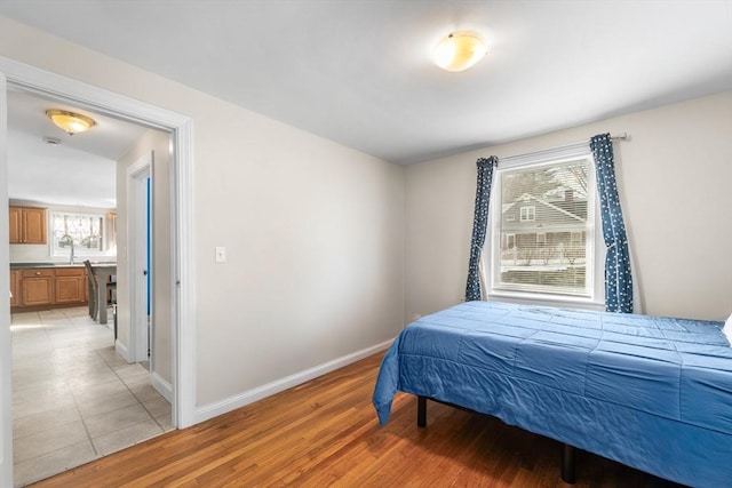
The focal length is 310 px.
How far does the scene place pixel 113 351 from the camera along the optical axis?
3.82m

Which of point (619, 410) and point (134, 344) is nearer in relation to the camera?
point (619, 410)

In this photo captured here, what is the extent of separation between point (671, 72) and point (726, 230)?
1253 mm

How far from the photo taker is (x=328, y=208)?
3242 millimetres

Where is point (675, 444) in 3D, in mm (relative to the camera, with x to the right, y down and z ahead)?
(1329, 860, 1312)

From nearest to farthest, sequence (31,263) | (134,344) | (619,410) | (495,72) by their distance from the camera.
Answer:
(619,410), (495,72), (134,344), (31,263)

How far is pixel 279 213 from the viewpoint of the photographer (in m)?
2.78

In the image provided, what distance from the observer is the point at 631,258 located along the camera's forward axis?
8.60ft

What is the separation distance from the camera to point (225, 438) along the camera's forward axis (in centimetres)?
204

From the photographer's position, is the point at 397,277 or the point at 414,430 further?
the point at 397,277

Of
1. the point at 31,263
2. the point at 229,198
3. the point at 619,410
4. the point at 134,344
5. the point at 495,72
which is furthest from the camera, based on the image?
the point at 31,263

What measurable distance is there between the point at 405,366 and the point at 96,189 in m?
6.54

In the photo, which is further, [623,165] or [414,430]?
[623,165]

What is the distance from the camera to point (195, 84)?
216cm

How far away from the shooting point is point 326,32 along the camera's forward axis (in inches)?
64.6

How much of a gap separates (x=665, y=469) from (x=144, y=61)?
11.3 feet

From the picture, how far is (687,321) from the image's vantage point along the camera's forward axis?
85.9 inches

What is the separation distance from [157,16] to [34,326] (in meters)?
6.19

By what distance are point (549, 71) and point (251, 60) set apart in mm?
1914

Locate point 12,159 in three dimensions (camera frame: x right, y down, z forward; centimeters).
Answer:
(-444, -106, 383)

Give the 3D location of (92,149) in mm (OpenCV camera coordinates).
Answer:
(-3146, -1090, 3508)

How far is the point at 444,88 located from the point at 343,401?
8.48ft

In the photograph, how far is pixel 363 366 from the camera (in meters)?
3.38
